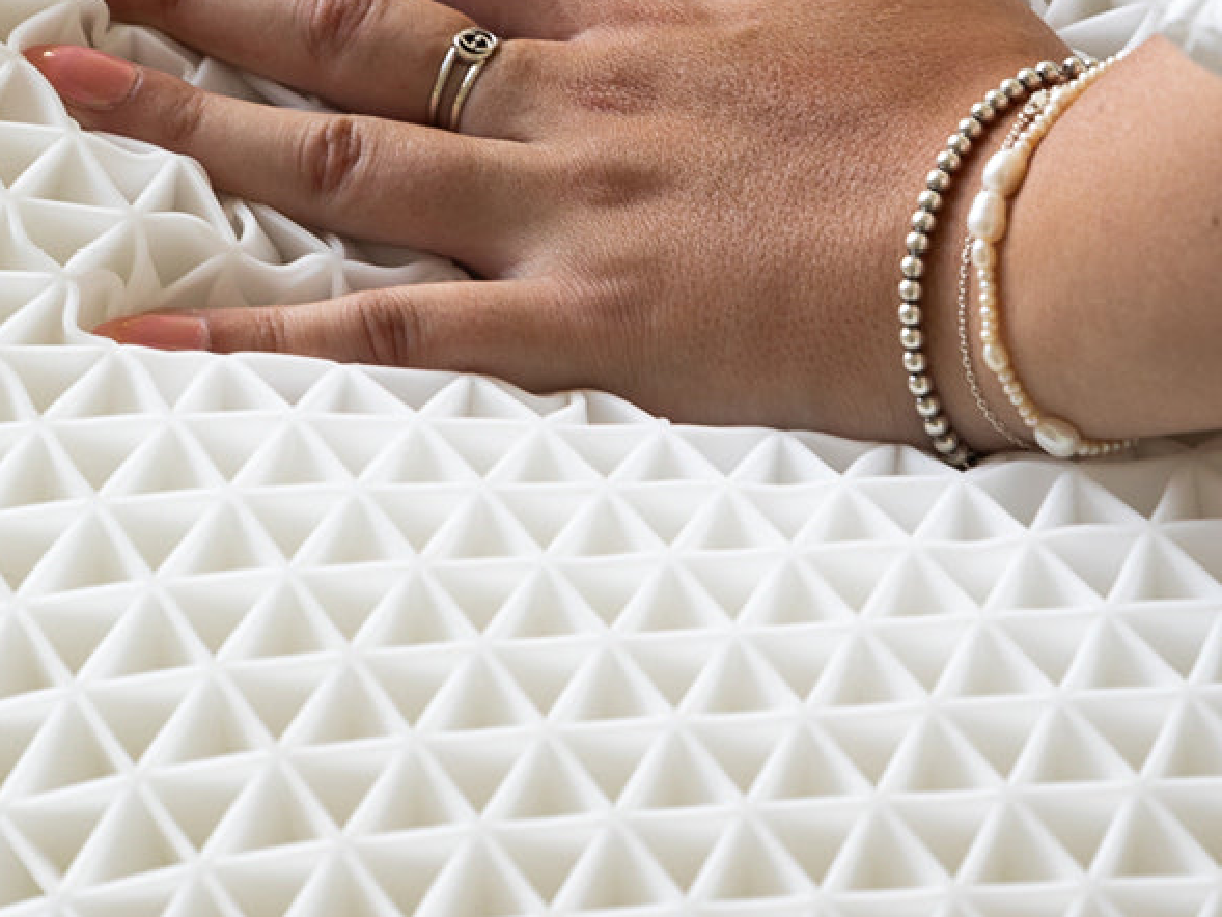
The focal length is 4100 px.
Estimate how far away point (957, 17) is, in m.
0.709
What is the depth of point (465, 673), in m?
0.636
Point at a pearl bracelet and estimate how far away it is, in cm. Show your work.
Position in the image: (926, 243)
Opposite edges: (926, 440), (1015, 73)
Apparent size = sqrt((1015 - 926)**2 + (440 - 73)**2) = 378 px
Real size ~ 6.3 cm
Depth = focal length * real size / apparent size = 4100 * 6.3 / 378 = 68.3 cm
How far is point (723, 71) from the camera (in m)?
0.709
